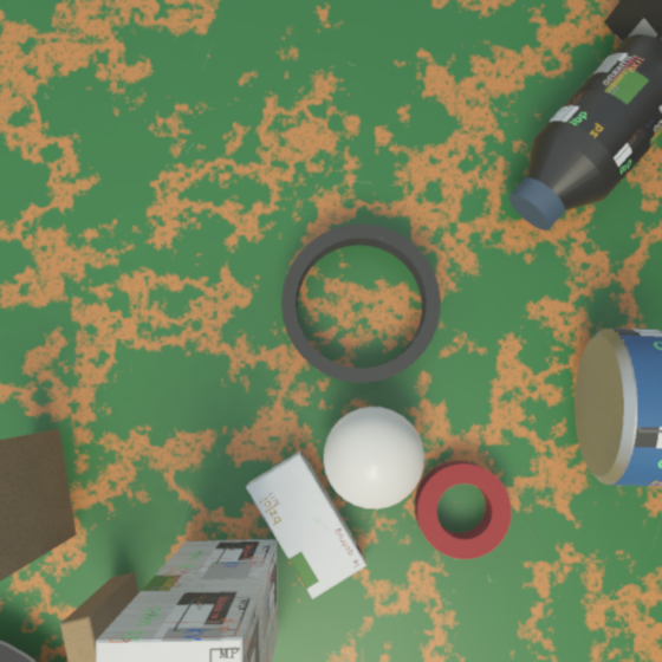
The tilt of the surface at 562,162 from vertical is 54°.
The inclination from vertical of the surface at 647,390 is 77°.
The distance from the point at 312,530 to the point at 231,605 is 0.11 m.
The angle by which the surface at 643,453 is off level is 32°.
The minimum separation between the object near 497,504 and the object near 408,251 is 0.06 m.
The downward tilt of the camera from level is 86°.
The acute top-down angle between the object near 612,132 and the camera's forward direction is 44°.
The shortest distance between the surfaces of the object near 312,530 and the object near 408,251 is 0.05 m.
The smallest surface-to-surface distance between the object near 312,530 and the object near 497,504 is 0.04 m.
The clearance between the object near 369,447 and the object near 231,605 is 0.05 m.
